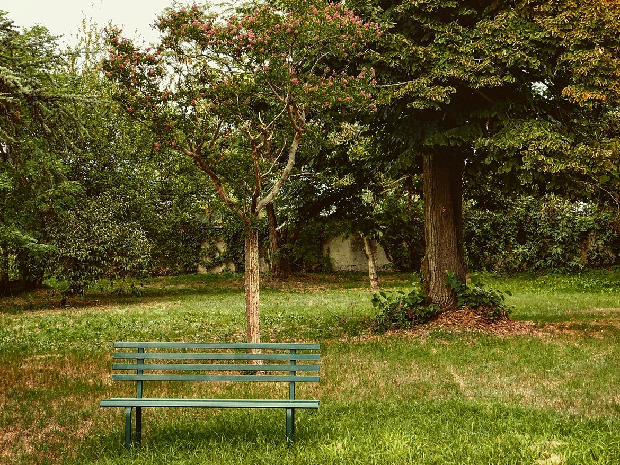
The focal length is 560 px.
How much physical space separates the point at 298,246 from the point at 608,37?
1673 centimetres

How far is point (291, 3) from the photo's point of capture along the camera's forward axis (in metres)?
8.03

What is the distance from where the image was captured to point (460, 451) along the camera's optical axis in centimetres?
500

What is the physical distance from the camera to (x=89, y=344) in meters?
11.5

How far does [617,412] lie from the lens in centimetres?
638

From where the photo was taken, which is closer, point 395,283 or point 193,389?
point 193,389

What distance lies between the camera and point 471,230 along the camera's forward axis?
84.0ft

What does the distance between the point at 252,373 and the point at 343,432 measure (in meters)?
3.40

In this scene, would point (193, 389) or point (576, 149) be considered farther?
point (576, 149)

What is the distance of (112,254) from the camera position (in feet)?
62.2

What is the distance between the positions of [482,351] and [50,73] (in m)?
15.9

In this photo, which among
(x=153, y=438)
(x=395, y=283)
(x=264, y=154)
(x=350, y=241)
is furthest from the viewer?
(x=350, y=241)

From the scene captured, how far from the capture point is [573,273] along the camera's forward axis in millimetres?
22864

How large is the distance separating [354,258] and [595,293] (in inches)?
480

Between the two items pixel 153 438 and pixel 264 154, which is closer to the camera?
pixel 153 438

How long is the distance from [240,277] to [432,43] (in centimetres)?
1847

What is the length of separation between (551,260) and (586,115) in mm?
13221

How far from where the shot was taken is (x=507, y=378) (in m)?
7.97

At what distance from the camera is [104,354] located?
10289mm

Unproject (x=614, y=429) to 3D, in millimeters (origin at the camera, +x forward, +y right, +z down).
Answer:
(5549, 3040, 1962)

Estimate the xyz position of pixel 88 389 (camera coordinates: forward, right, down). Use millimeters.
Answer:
(7770, -3038, 2146)

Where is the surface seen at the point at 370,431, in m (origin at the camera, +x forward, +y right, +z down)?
(5.63, 0.60, 2.00)

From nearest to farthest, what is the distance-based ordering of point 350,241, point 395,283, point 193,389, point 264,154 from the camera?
point 193,389
point 264,154
point 395,283
point 350,241
